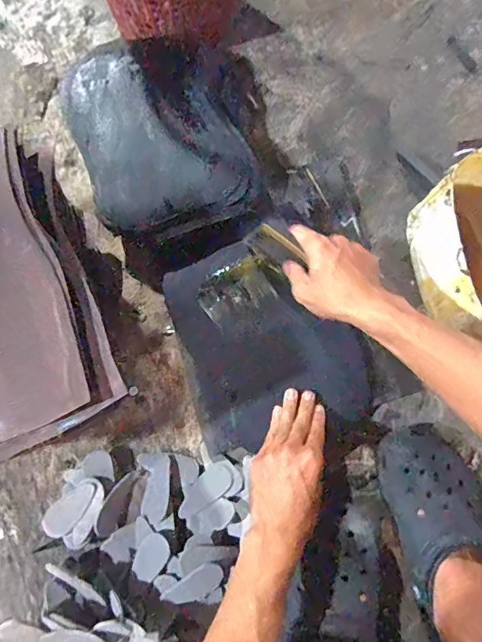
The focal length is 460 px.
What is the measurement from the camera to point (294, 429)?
0.483m

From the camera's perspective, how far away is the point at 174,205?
567 millimetres

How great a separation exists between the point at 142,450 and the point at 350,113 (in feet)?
1.728

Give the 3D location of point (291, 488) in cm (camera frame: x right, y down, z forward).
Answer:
(4.9, 16.1, 44.1)

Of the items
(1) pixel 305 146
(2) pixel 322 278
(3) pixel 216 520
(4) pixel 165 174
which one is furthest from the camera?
(1) pixel 305 146

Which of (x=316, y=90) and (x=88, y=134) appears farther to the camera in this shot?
(x=316, y=90)

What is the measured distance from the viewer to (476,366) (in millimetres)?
371

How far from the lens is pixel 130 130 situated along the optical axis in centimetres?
57.2

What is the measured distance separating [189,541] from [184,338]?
0.233 m

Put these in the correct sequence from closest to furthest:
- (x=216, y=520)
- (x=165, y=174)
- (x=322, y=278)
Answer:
(x=322, y=278) → (x=216, y=520) → (x=165, y=174)

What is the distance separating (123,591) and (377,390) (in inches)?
14.38

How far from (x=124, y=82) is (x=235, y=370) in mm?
393

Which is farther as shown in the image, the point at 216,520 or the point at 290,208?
the point at 290,208

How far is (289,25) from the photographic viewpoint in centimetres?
67.7

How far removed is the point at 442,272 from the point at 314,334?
0.163 metres

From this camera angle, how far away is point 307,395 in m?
0.530

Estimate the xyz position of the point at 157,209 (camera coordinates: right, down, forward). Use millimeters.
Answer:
(-103, -139, 568)

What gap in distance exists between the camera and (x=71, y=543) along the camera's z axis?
0.503m

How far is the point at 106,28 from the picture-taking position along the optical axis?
67.6cm

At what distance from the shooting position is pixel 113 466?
1.746ft

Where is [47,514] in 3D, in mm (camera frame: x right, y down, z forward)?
(-222, 222, 524)

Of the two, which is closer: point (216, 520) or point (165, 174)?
point (216, 520)

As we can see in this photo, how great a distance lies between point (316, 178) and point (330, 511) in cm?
42.0
